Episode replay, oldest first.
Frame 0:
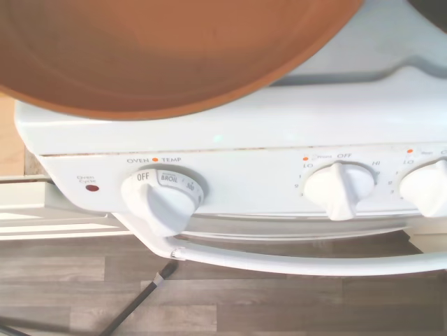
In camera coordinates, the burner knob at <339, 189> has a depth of 0.30 m.
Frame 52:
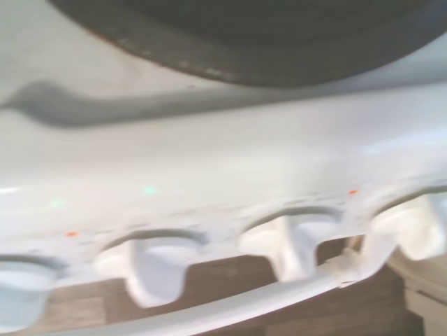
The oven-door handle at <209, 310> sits 0.30 m from the camera.
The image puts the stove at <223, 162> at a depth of 0.15 m.
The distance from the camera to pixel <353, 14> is 0.17 m.
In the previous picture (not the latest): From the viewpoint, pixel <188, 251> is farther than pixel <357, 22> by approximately 0.12 m.
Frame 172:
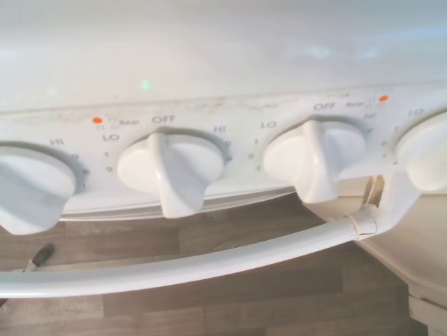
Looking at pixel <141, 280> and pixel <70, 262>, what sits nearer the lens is pixel <141, 280>.
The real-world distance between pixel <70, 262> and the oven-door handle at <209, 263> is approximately 0.86 m.
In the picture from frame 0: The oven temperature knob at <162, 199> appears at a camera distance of 0.30 m.
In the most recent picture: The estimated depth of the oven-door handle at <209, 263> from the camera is 0.29 m.
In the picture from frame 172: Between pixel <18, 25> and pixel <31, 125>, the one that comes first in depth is pixel <18, 25>.
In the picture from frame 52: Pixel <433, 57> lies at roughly 0.17 m from the camera.
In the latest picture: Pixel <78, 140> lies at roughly 0.18 m from the camera.
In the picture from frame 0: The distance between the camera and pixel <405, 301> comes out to 1.16 m.
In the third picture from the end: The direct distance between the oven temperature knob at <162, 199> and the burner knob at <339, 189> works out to 0.13 m.
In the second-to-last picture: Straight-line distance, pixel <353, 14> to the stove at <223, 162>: 0.08 m.
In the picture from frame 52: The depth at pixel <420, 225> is 0.19 m.
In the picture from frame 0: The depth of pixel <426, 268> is 0.39 m.
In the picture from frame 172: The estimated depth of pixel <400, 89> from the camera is 0.18 m.
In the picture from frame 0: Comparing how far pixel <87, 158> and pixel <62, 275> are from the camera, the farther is pixel <62, 275>.
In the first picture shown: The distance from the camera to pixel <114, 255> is 1.22 m.
